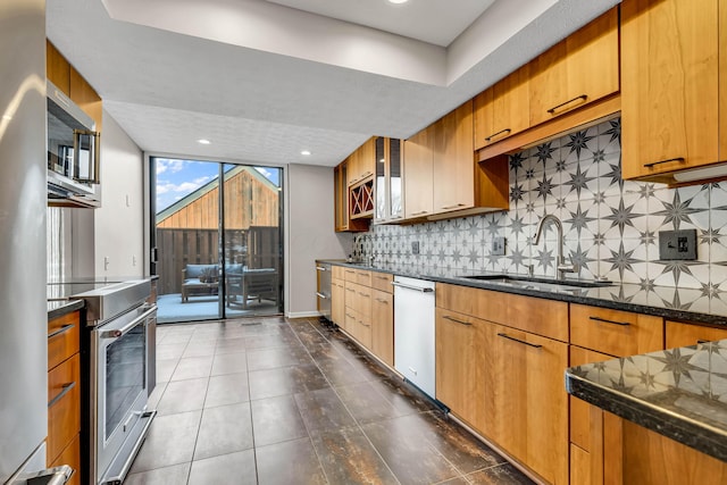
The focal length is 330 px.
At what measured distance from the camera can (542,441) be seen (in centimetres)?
147

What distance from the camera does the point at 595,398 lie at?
1.55ft

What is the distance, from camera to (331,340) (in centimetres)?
396

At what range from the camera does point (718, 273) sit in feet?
4.50

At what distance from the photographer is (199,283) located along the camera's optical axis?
502 cm

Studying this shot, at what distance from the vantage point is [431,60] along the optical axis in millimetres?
2113

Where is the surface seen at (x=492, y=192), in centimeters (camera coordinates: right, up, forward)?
(92, 36, 237)

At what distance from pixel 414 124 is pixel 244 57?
1468mm

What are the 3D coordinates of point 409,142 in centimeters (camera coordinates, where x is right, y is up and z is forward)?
(43, 94, 313)

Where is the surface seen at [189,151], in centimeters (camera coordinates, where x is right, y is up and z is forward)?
(-242, 126, 461)

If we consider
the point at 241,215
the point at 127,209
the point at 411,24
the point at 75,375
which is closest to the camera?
the point at 75,375

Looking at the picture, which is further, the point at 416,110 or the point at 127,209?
the point at 127,209

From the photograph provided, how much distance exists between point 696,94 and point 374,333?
2694 millimetres

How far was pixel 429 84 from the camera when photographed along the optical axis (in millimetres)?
2123

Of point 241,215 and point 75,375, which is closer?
point 75,375

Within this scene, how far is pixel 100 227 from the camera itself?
3059mm

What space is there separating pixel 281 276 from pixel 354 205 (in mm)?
1751

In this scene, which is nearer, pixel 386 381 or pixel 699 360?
pixel 699 360

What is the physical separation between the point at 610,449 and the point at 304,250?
5.00 metres

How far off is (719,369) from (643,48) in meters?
1.41

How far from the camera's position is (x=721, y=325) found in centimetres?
95

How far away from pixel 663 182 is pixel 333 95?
1878 mm

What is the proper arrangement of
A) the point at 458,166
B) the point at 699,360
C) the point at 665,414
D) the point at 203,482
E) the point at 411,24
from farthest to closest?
the point at 458,166 > the point at 411,24 > the point at 203,482 > the point at 699,360 > the point at 665,414
